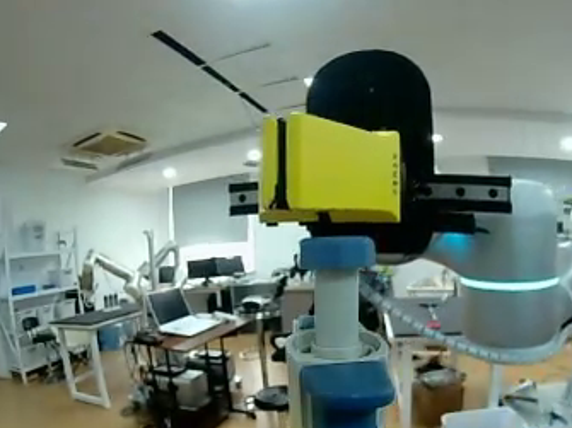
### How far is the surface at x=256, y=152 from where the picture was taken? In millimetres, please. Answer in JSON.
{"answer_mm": 4867}

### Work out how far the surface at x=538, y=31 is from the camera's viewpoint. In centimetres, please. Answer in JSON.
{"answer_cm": 177.3}

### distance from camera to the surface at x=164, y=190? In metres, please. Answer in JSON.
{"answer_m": 6.645}

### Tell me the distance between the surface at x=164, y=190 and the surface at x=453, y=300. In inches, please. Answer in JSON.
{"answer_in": 221.3}

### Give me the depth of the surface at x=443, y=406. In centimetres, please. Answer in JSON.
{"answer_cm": 188.8}

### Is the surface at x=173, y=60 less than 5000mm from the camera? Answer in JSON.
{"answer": true}

